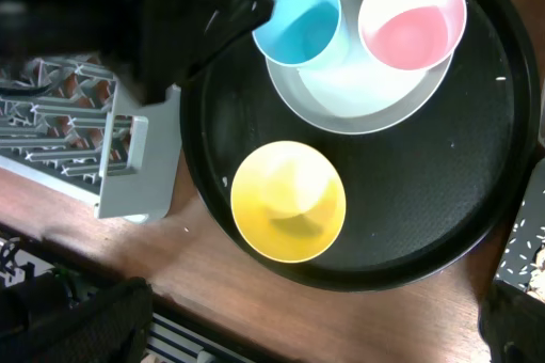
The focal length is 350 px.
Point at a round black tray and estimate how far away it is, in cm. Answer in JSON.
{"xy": [432, 171], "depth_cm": 34.6}
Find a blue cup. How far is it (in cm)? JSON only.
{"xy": [302, 38], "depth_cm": 34.9}
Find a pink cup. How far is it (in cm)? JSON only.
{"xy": [414, 9], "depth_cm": 32.8}
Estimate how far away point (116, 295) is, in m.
0.080
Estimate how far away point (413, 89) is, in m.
0.343
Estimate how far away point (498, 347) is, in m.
0.086
